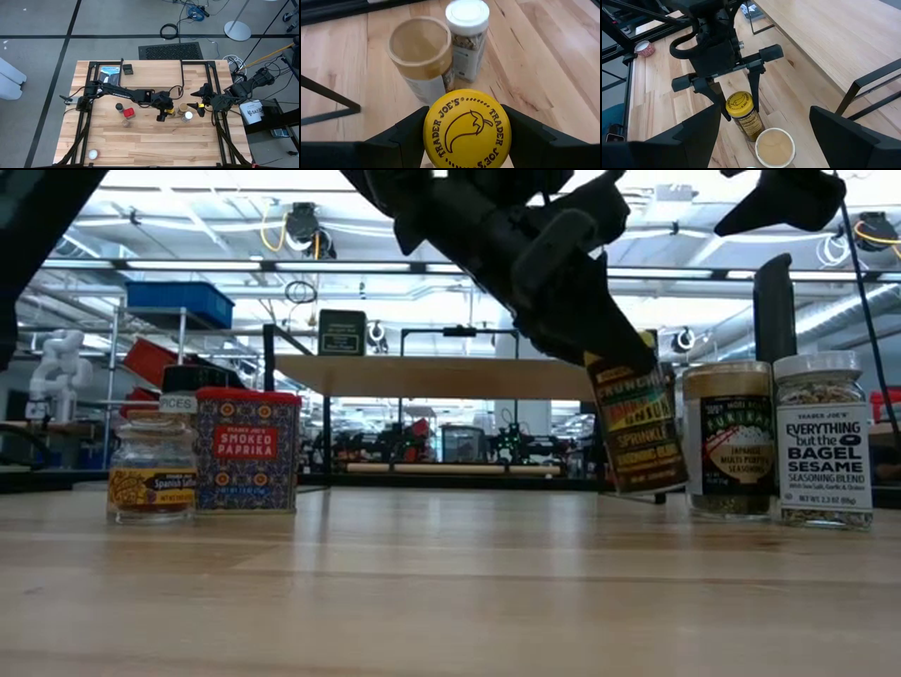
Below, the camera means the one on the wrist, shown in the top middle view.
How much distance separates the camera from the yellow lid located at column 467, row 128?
7.5 centimeters
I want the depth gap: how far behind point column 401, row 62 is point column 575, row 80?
10.2 centimeters
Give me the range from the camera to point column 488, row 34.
27.8 centimeters
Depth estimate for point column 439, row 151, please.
7.3 centimeters
